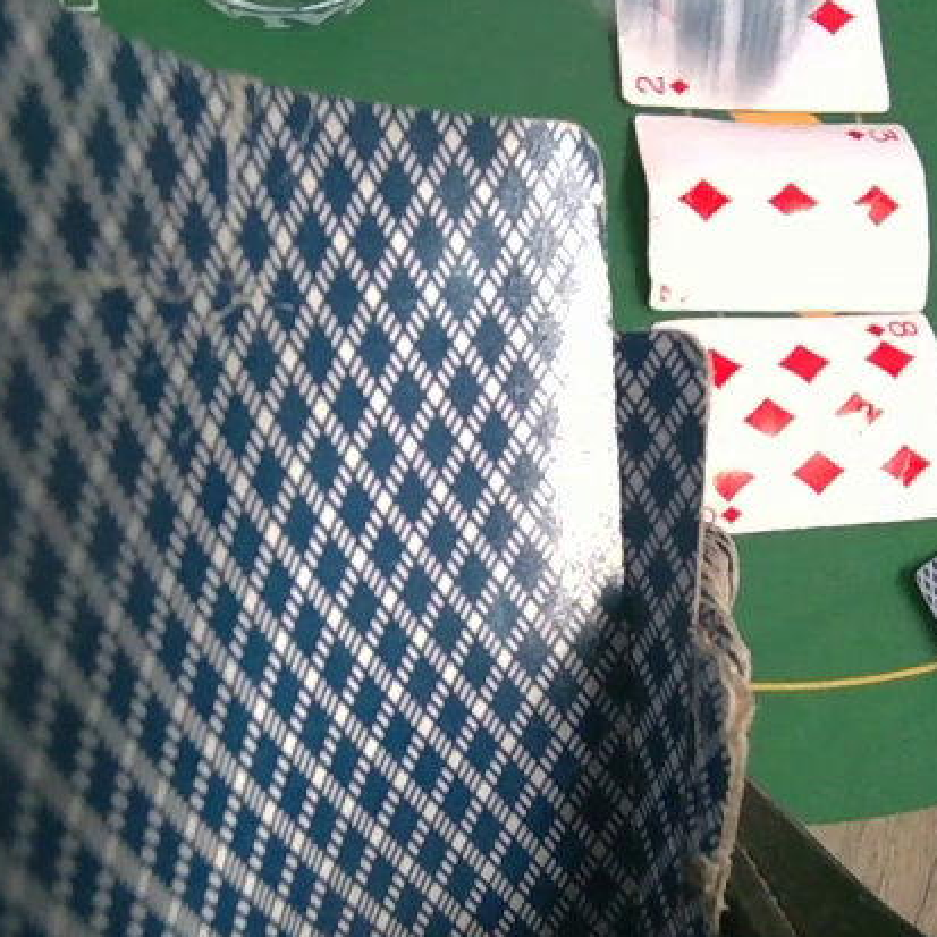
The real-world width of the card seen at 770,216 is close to six centimetres.
